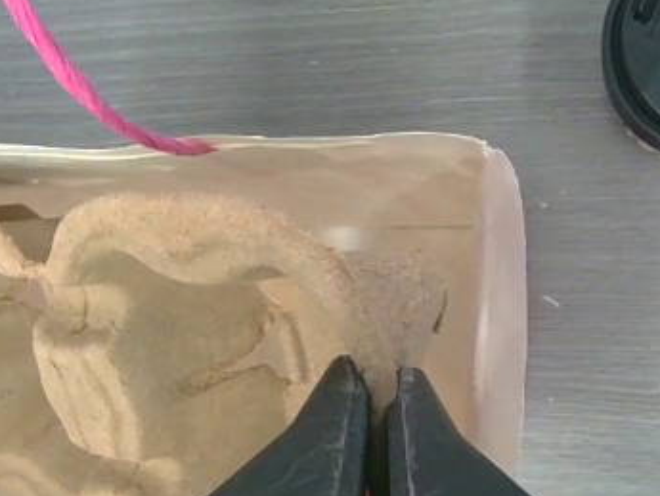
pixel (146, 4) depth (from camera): 49.4 centimeters
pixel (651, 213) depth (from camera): 41.5 centimeters
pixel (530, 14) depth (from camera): 43.5 centimeters
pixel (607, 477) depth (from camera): 41.7 centimeters
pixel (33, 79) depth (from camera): 51.2 centimeters
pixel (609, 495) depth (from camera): 41.7 centimeters
